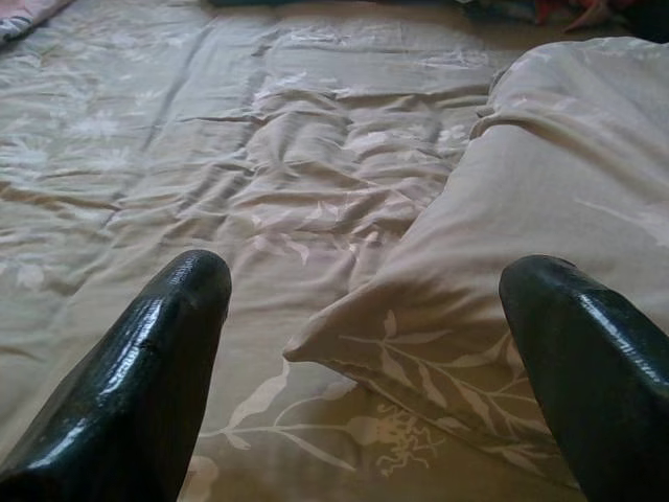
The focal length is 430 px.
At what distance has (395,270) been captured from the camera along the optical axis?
31.0 cm

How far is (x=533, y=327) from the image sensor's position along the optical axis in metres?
0.089

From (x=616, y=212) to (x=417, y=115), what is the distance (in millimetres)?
394

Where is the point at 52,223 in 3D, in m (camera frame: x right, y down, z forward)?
(-0.325, -0.032, 0.481)

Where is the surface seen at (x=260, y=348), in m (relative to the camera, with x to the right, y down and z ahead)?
(-0.065, 0.086, 0.370)

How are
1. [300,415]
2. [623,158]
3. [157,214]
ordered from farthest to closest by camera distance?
[157,214] > [623,158] > [300,415]

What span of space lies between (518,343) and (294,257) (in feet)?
1.182

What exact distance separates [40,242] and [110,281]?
112 millimetres

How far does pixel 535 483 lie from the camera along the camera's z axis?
11.73 inches

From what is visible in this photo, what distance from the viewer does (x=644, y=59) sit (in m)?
0.526

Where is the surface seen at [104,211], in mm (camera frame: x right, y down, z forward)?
(-274, -47, 496)

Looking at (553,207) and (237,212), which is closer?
(553,207)

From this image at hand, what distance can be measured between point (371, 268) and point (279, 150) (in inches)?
9.73

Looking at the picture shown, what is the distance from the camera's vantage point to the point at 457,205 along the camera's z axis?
361 mm

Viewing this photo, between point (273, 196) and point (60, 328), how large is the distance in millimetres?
261

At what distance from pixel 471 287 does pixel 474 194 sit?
4.59 inches

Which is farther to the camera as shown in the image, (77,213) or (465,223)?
(77,213)

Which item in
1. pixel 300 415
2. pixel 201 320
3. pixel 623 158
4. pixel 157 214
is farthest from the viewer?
pixel 157 214

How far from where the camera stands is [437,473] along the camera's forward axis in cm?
30.6

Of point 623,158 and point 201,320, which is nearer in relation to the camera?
point 201,320

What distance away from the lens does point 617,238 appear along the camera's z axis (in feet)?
1.012

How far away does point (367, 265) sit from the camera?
1.449ft

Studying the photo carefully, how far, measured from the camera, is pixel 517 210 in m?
0.341
